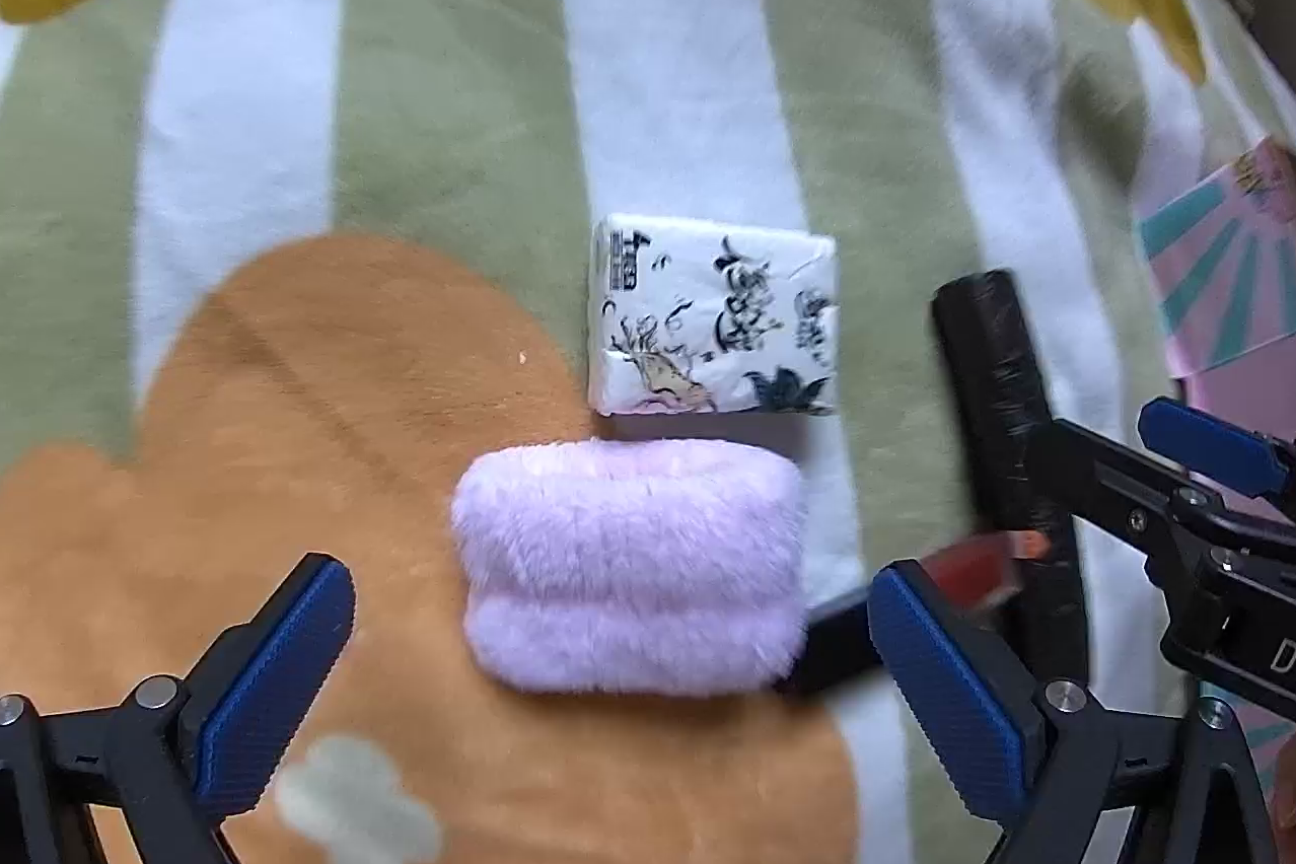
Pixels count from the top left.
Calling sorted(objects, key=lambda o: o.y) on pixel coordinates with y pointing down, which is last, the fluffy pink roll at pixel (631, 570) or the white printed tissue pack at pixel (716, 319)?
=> the fluffy pink roll
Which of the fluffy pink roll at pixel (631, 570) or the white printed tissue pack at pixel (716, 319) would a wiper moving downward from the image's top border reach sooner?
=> the white printed tissue pack
